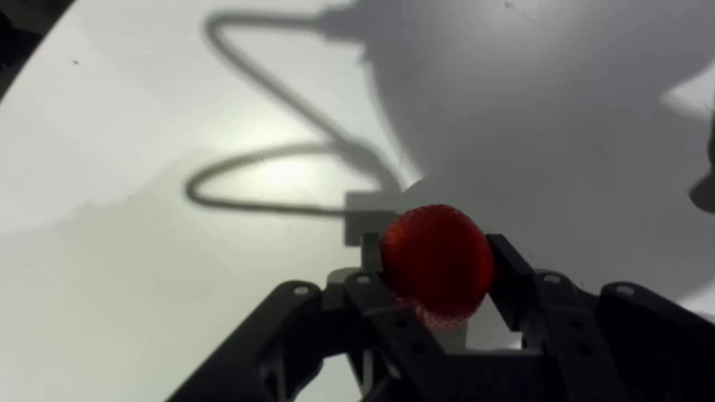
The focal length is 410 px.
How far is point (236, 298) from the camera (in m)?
0.22
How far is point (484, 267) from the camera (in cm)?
14.5
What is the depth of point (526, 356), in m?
0.10
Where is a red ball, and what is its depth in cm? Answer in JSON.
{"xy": [438, 263], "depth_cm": 14.3}
